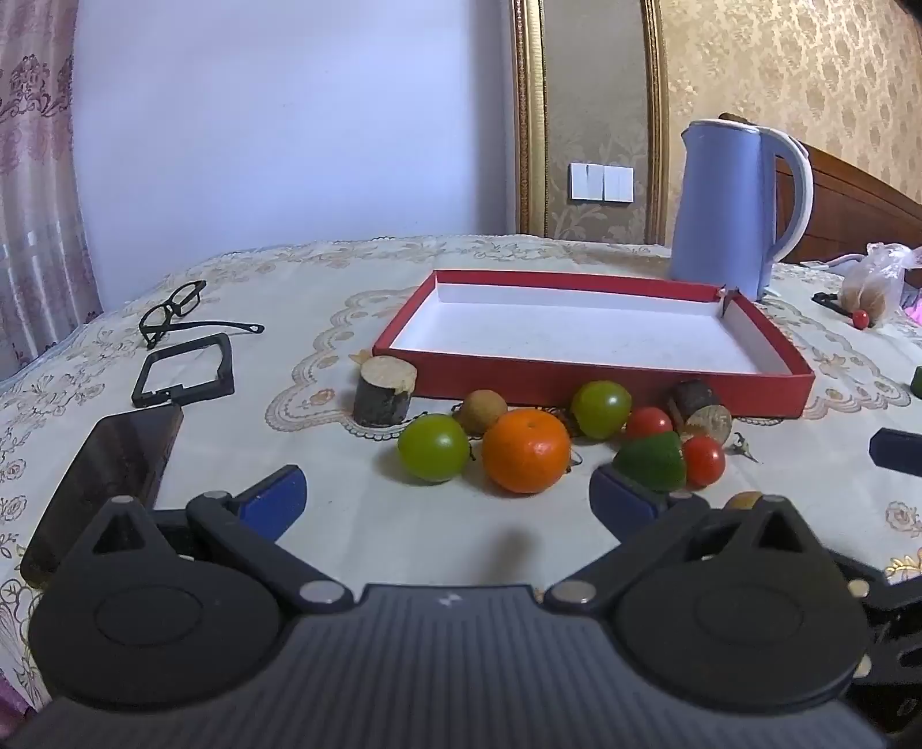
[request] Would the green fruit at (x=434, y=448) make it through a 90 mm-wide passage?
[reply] Yes
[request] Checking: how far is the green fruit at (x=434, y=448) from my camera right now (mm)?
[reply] Approx. 204 mm
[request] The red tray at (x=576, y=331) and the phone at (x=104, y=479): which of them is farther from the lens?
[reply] The red tray
